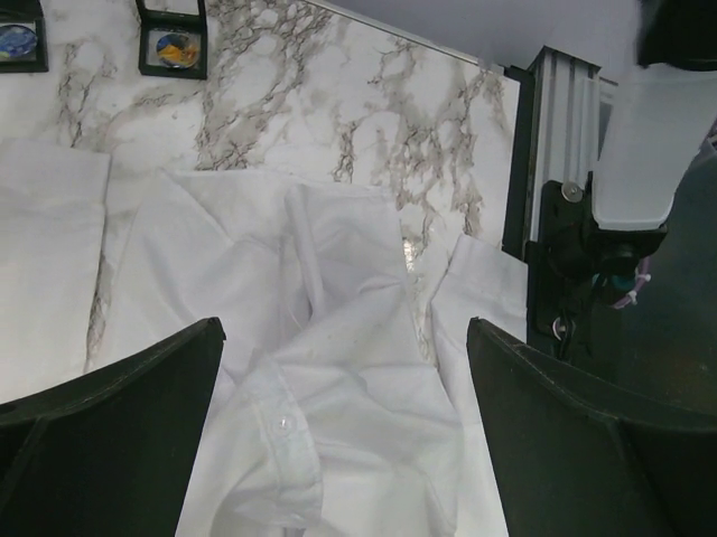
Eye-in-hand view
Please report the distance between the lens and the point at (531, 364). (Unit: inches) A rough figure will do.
4 in

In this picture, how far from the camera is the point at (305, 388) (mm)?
283 mm

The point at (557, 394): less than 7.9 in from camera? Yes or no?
yes

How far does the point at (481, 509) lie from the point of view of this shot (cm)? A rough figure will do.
41 cm

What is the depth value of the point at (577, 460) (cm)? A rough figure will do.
7 cm

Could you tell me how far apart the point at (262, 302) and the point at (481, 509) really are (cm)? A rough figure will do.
28 cm

